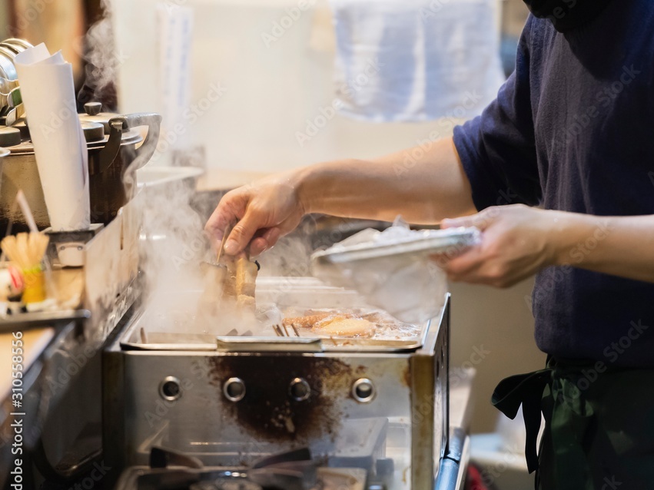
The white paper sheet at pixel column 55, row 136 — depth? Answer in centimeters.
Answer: 185.8 centimeters
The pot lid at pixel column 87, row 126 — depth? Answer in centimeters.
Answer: 200.1 centimeters
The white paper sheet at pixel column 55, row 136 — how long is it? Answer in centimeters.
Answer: 30.1 centimeters
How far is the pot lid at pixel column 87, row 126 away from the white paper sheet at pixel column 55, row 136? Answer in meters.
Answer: 0.147 meters
